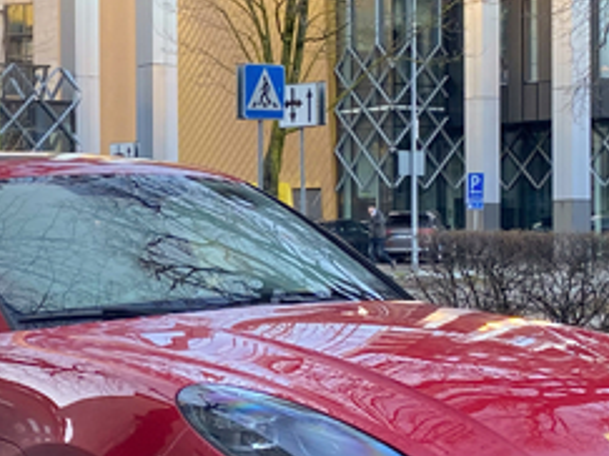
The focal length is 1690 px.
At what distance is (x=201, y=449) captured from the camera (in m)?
3.60

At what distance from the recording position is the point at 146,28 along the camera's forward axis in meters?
41.0

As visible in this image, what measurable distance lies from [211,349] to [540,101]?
50445 millimetres

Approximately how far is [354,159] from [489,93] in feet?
20.9

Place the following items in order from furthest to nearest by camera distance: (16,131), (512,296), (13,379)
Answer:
(16,131), (512,296), (13,379)

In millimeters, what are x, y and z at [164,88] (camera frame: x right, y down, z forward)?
(-3408, -3369, 41007)

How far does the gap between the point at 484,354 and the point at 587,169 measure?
4783 centimetres

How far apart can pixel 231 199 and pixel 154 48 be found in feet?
118

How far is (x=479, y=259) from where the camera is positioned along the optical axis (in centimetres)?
1688

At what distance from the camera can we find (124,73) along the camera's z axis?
64.4 metres

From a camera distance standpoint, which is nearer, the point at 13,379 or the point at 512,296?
the point at 13,379

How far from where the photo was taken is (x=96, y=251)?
15.6 feet

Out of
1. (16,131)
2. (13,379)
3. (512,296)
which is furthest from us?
(16,131)

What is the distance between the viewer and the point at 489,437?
3.69 m

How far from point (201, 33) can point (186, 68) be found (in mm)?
3313

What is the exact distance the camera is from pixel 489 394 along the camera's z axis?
392 centimetres

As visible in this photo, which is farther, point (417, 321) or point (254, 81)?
point (254, 81)

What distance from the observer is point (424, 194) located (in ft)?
186

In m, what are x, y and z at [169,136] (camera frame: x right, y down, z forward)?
(-3.27, -2.21, 40.82)

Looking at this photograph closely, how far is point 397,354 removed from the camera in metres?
4.15

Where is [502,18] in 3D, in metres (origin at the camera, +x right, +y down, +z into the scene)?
(6.26, -6.63, 54.56)

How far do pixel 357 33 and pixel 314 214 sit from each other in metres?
5.93
